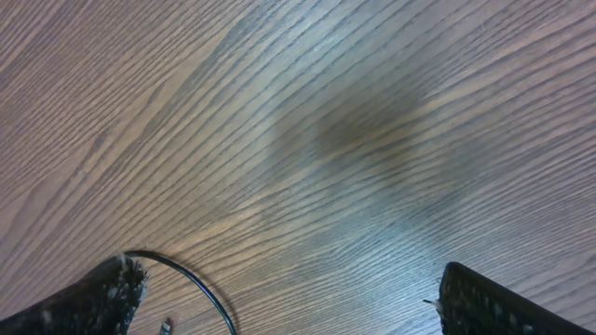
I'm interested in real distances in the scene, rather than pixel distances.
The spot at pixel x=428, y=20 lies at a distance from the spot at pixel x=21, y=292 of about 48.3 cm.
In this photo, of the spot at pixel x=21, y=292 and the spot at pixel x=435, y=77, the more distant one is the spot at pixel x=21, y=292.
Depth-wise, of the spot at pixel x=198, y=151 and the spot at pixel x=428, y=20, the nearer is the spot at pixel x=428, y=20.
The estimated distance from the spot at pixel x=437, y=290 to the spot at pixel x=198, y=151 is 23.2 cm.
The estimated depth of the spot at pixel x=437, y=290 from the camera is 25.1 cm.
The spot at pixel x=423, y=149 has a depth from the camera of 22.5 cm.
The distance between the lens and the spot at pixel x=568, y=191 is 21.4 cm.
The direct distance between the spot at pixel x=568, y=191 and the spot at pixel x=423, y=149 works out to 10.6 cm.
